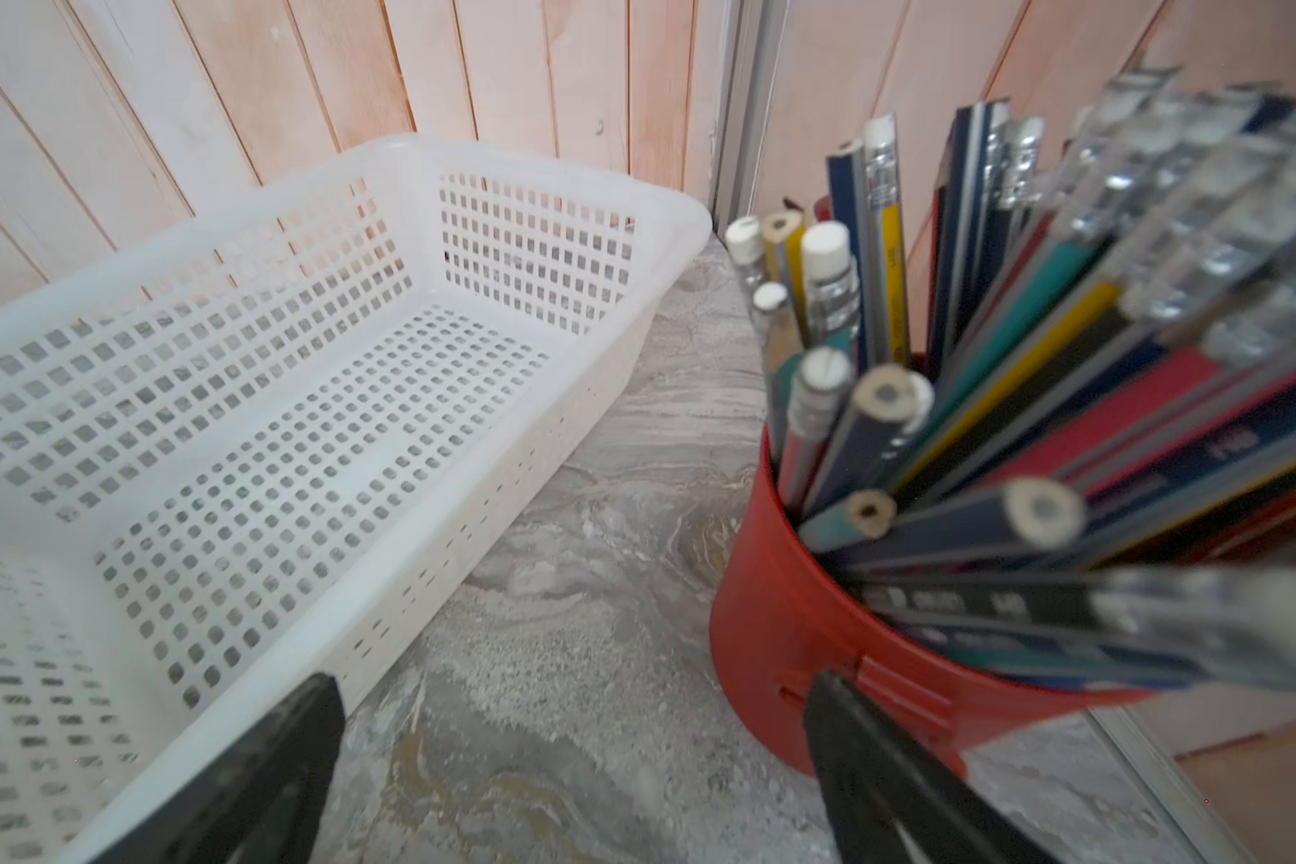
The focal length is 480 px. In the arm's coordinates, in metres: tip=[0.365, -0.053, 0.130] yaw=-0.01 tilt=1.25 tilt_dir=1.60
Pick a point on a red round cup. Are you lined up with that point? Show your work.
Red round cup: pixel (811, 613)
Spot straight below the gripper: (610, 813)
Offset right in the picture ≈ 0.057 m
Offset up in the picture ≈ 0.024 m
Picture right, in the arm's axes = (cos(yaw), sin(yaw)) = (cos(-0.01), sin(-0.01)) = (1.000, -0.010)
Picture up, in the arm's axes = (-sin(yaw), cos(yaw)) = (0.010, 1.000)
Move = offset right × picture right + offset up × picture up = 0.057 × (1.000, -0.010) + 0.024 × (0.010, 1.000) = (0.057, 0.023) m
Target = tip + move = (0.365, -0.053) + (0.057, 0.023) = (0.422, -0.030) m
Distance to move = √(0.057² + 0.023²) = 0.061 m
Lined up (within 0.02 m)? 0.061 ≥ 0.02, so no
